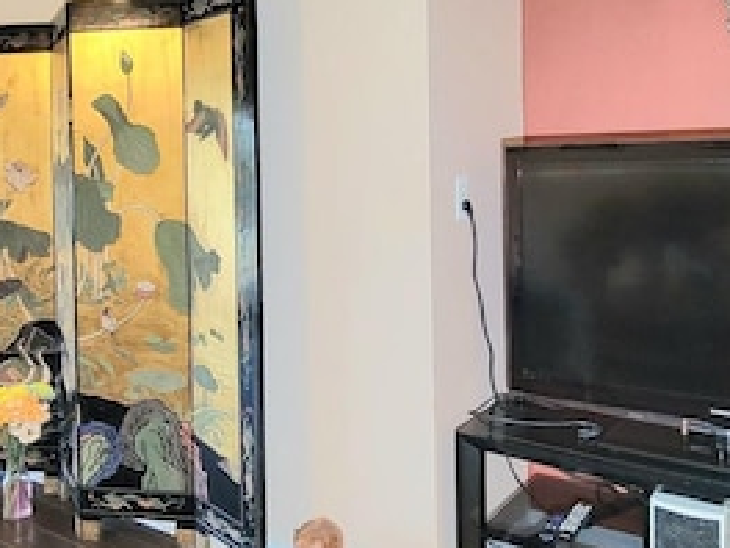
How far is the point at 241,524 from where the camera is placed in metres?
2.46

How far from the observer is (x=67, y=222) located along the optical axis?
2.82 metres

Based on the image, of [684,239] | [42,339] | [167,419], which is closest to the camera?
[684,239]

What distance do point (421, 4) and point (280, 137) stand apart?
2.19 feet

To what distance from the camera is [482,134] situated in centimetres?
222

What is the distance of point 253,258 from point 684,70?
1.45 m

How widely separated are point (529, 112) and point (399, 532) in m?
1.41

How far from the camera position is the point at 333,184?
2224 millimetres

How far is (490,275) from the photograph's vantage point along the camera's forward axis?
2.33 metres

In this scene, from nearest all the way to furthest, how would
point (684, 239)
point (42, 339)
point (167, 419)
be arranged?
point (684, 239), point (167, 419), point (42, 339)

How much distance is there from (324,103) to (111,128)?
2.91ft

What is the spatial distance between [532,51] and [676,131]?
0.56 m

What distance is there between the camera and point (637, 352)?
201 cm

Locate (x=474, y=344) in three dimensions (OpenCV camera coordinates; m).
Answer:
(0.35, 0.20, 2.29)

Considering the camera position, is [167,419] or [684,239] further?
[167,419]

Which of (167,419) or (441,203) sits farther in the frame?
(167,419)

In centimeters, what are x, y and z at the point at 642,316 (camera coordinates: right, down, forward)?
(78, 11, 198)

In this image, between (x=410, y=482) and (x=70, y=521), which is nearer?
(x=410, y=482)

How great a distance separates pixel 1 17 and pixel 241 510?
2.39 meters

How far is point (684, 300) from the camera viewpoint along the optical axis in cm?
192

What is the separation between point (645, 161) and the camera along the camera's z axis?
191 centimetres

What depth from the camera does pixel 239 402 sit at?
7.83ft

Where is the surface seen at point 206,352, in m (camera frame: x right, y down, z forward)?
(-0.53, 0.24, 2.51)
